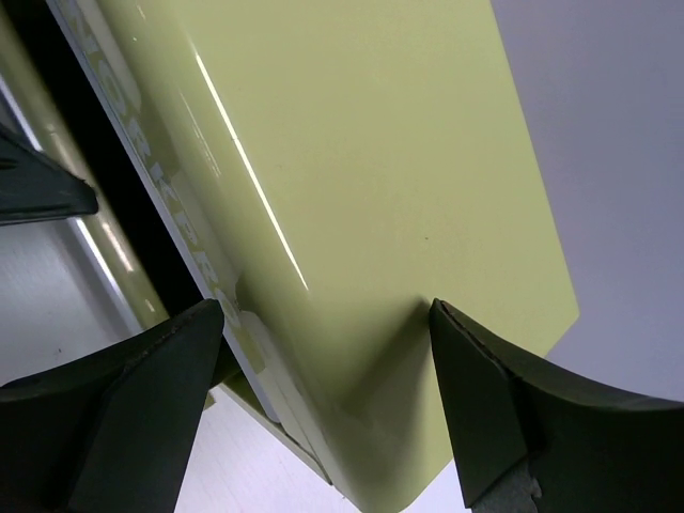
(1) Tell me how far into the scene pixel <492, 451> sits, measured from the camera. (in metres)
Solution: 0.088 metres
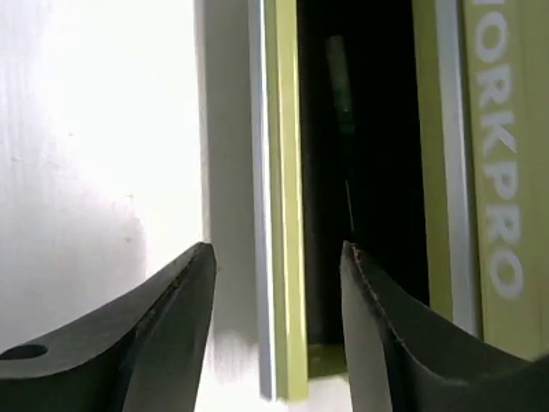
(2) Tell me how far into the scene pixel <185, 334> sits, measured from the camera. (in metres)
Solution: 0.119 metres
